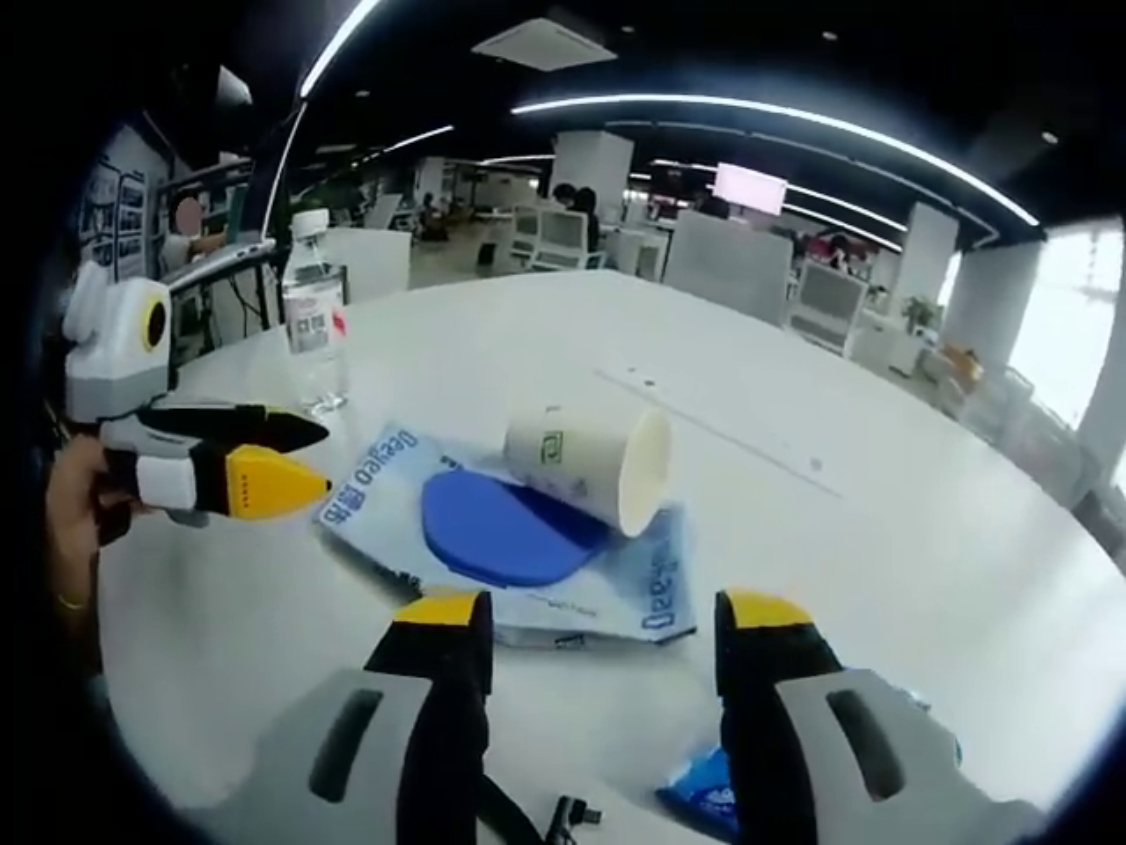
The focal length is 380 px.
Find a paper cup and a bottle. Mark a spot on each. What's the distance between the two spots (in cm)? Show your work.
Paper cup: pixel (595, 458), depth ≈ 18.0 cm
Bottle: pixel (310, 282), depth ≈ 20.6 cm
Gap across the image ≈ 25.1 cm
Depth gap = 20.6 - 18.0 = 2.6 cm
Distance = sqrt(gap across the image^2 + depth gap^2) = sqrt(25.1^2 + 2.6^2) = 25.2 cm
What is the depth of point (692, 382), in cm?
43.7
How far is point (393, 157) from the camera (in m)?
3.720
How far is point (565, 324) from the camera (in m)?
0.539
